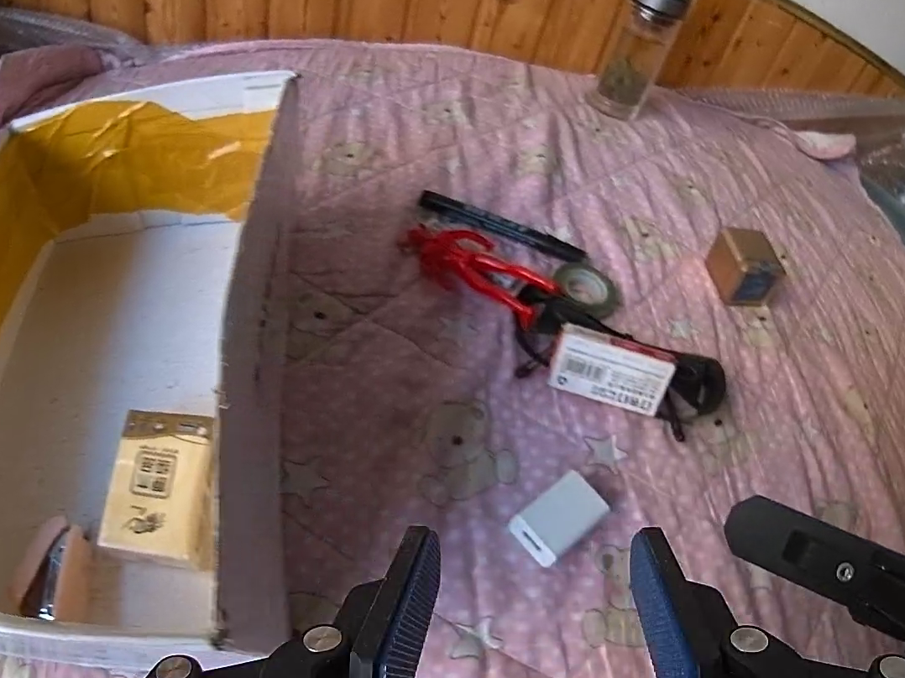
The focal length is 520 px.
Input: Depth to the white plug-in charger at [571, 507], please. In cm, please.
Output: 26.0
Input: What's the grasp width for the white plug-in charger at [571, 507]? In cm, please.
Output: 3.0
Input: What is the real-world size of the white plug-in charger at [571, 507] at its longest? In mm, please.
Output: 47
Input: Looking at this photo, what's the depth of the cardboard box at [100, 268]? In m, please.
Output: 0.267
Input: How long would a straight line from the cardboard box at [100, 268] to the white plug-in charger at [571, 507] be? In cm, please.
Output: 36.3
